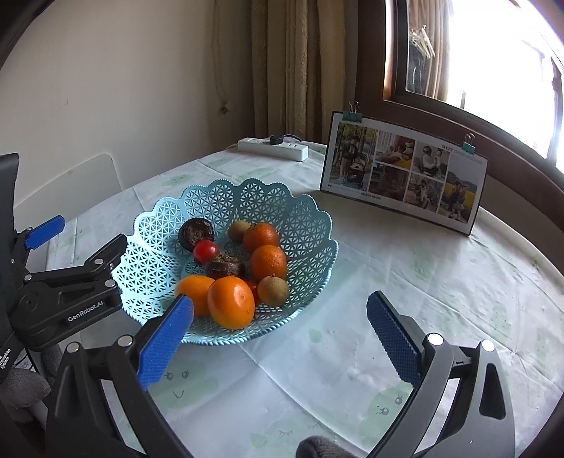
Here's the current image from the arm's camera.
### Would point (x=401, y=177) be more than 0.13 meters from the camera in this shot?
Yep.

